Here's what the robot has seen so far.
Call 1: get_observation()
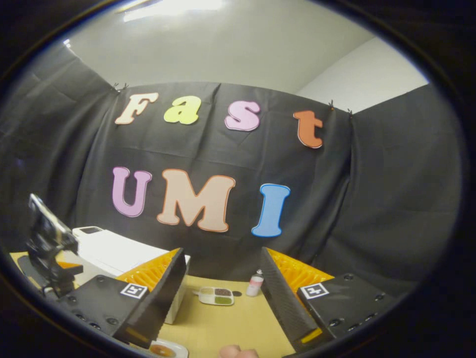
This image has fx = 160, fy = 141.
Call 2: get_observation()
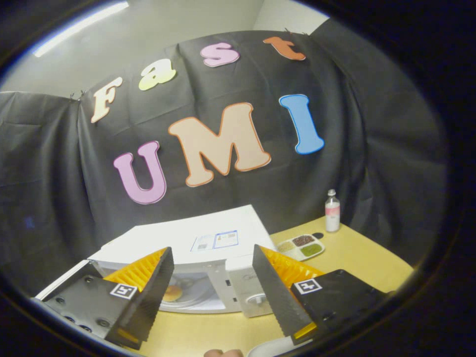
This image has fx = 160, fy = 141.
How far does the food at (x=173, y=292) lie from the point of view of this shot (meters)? Roughly 0.30 metres from the viewpoint.
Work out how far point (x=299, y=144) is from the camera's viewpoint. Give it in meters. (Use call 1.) 0.82 metres, roughly.
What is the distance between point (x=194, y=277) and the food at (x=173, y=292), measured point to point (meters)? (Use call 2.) About 0.09 metres.
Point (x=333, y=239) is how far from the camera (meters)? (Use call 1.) Depth: 0.70 metres.
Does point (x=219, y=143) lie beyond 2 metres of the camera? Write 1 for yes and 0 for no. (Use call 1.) 0
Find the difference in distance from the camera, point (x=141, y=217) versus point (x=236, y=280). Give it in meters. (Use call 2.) by 0.47 metres
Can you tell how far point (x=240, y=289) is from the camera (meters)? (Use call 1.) It's 0.64 metres away.
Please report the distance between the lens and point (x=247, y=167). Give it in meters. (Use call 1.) Roughly 0.79 metres from the viewpoint.
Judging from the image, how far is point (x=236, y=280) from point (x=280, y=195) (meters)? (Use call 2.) Best guess: 0.51 metres.
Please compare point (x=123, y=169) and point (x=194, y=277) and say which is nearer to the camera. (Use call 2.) That would be point (x=194, y=277).
